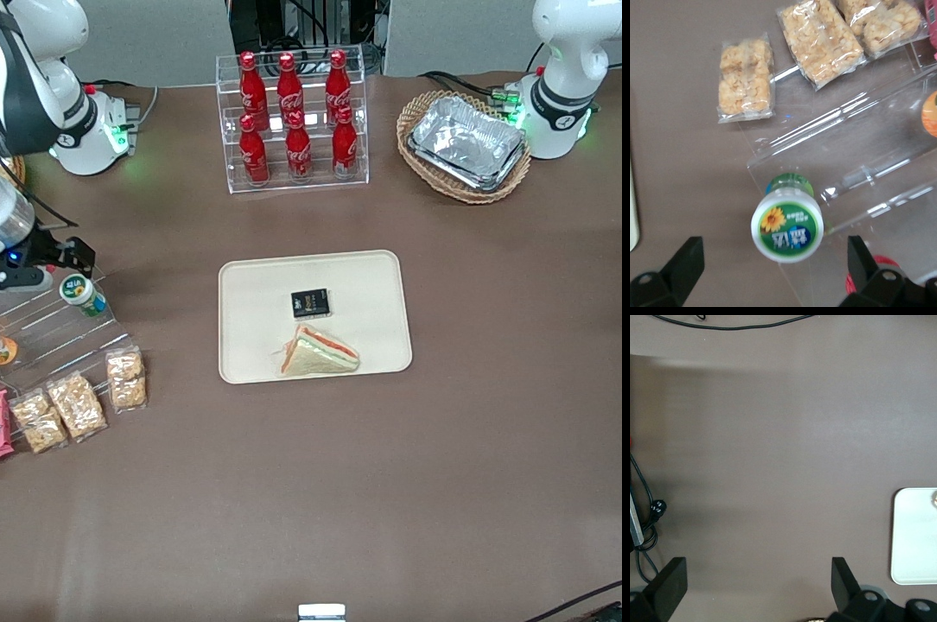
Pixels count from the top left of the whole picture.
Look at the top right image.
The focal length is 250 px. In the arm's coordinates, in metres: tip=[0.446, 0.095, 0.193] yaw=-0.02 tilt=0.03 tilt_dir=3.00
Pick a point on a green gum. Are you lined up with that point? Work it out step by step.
Green gum: pixel (787, 225)
Spot straight below the gripper: (781, 221)
Error right in the picture ~ 0.004 m
Error up in the picture ~ -0.004 m
Picture right, in the arm's axes = (cos(yaw), sin(yaw)) = (cos(-0.02), sin(-0.02)) = (1.000, -0.020)
Picture up, in the arm's axes = (-sin(yaw), cos(yaw)) = (0.020, 1.000)
Move = error right * picture right + error up * picture up = 0.004 * (1.000, -0.020) + (-0.004) * (0.020, 1.000) = (0.004, -0.004) m
New position = tip + move = (0.446, 0.095) + (0.004, -0.004) = (0.450, 0.091) m
Distance to move = sqrt(0.004**2 + (-0.004)**2) = 0.006 m
Lined up (within 0.02 m)? 0.006 < 0.02, so yes
